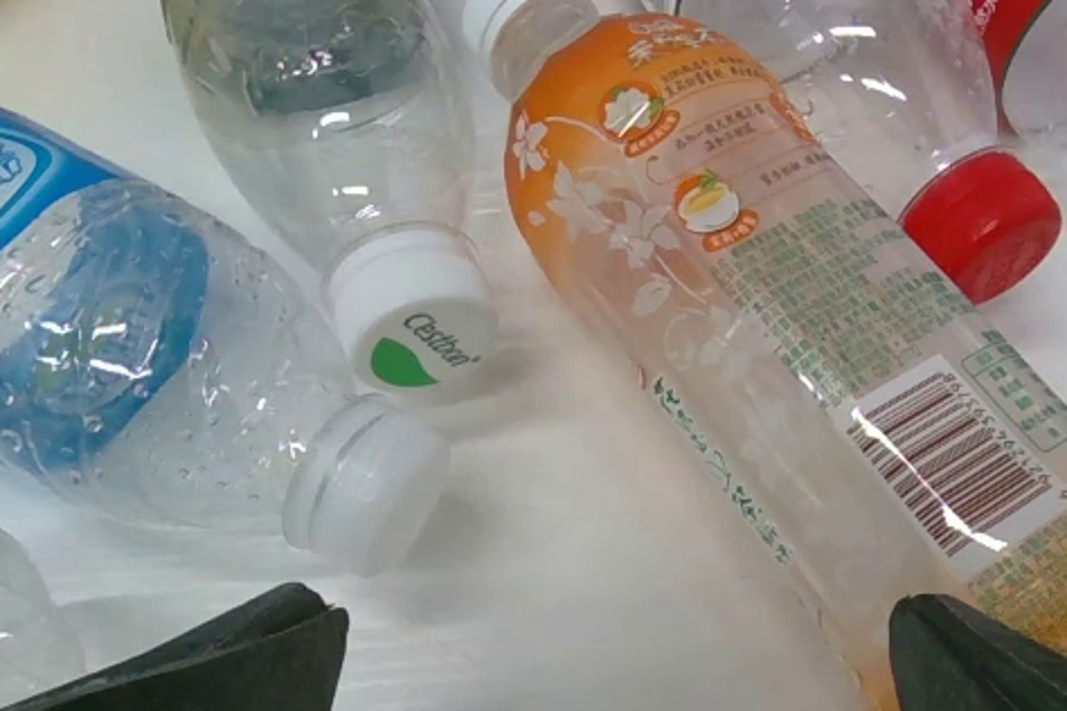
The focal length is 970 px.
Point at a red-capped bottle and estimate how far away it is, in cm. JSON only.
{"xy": [892, 109], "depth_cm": 22.6}
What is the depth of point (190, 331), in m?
0.183
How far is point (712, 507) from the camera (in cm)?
21.9
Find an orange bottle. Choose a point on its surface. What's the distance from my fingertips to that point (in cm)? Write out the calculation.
Where the fingertips would meet: pixel (611, 614), depth ≈ 14.9 cm
Orange bottle: pixel (874, 390), depth ≈ 16.4 cm
Ahead = object depth - fingertip depth = 16.4 - 14.9 = 1.5 cm
Right of the fingertips ≈ 4.4 cm
Down from the fingertips ≈ -3.6 cm
Distance = sqrt(ahead^2 + right^2 + down^2) = sqrt(1.5^2 + 4.4^2 + (-3.6)^2) = 5.9 cm
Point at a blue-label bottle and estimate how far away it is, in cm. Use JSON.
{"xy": [21, 298], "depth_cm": 16.9}
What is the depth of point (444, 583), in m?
0.206
